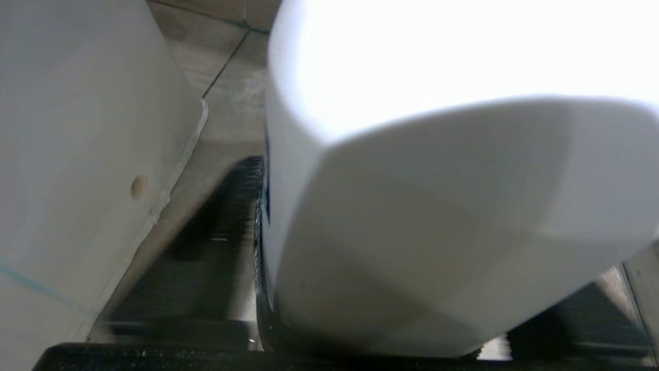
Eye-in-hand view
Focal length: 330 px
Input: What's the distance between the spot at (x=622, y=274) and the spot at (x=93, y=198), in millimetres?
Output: Approximately 399 millimetres
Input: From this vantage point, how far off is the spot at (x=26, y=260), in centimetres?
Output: Approximately 18.0 centimetres
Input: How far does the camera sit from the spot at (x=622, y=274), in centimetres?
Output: Approximately 26.4 centimetres
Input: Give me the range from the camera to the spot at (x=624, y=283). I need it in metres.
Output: Approximately 0.259 metres
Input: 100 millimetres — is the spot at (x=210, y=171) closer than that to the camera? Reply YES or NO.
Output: NO
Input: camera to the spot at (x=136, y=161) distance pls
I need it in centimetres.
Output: Approximately 25.2 centimetres
